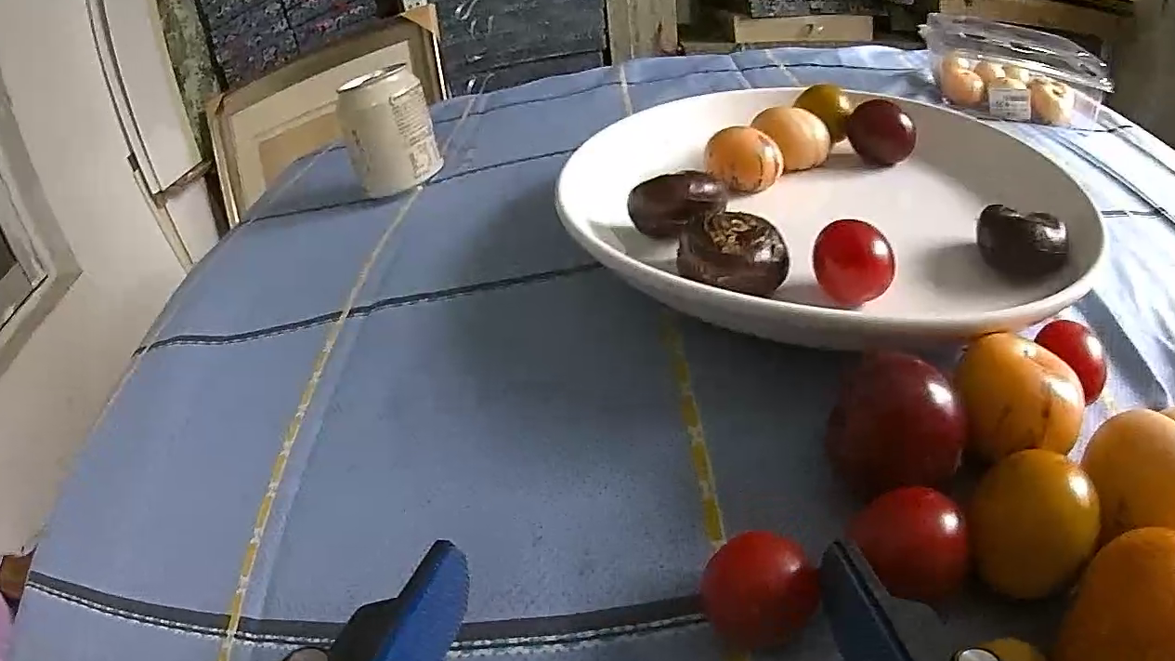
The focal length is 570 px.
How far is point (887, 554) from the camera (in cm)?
11.5
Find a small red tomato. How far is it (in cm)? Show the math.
Location: (759, 588)
Edges: (713, 625), (805, 553)
Size in the image = sqrt((805 - 713)^2 + (625 - 553)^2) = 117 px
Physical size ≈ 2.5 cm
Distance = focal length * physical size / size in the image = 570 * 2.5 / 117 = 12.2 cm
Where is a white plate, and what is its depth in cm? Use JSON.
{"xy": [965, 165], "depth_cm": 27.0}
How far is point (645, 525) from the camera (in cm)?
15.6
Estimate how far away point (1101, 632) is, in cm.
8.2
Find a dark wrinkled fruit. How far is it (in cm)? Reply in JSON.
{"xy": [660, 207], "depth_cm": 21.8}
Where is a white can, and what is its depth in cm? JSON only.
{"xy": [382, 111], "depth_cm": 31.5}
